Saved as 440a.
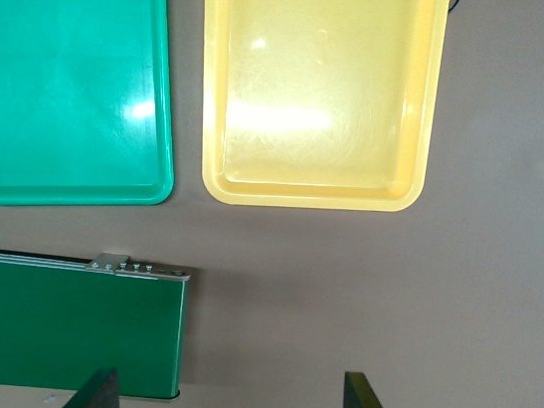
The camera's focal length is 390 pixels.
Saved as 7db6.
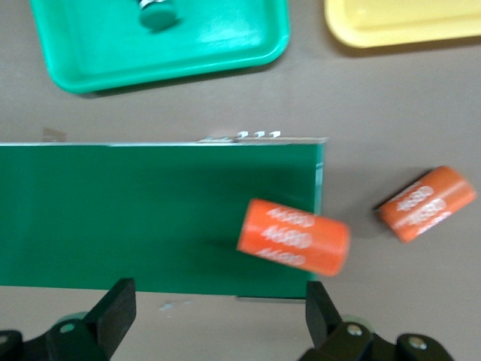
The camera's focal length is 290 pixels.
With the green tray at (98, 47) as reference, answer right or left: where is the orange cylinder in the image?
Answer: Right
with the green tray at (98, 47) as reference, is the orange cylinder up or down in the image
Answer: Down
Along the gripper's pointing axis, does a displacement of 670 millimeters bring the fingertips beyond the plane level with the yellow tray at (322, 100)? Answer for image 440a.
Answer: Yes
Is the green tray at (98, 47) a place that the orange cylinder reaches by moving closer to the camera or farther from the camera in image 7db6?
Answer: Farther
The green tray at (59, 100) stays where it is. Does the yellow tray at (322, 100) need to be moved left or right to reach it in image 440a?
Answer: Left
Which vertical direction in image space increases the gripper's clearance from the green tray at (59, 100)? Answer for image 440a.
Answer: Down
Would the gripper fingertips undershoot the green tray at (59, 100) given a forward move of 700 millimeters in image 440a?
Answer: No
